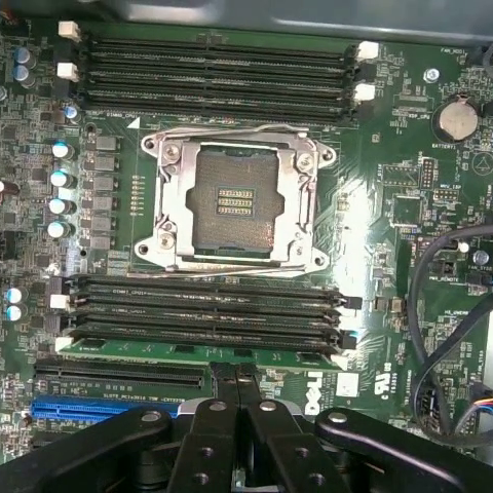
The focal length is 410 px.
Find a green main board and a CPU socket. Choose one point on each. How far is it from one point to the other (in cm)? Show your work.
Green main board: pixel (381, 207), depth ≈ 21.6 cm
CPU socket: pixel (237, 187), depth ≈ 21.3 cm
Difference across the image ≈ 7.8 cm
Depth difference = 21.6 - 21.3 = 0.3 cm
Distance = sqrt(difference across the image^2 + depth difference^2) = sqrt(7.8^2 + 0.3^2) = 7.8 cm
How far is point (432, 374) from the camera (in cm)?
21.5
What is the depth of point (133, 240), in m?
0.217
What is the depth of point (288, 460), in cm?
7.9
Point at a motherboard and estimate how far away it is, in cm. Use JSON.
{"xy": [203, 197], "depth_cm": 21.2}
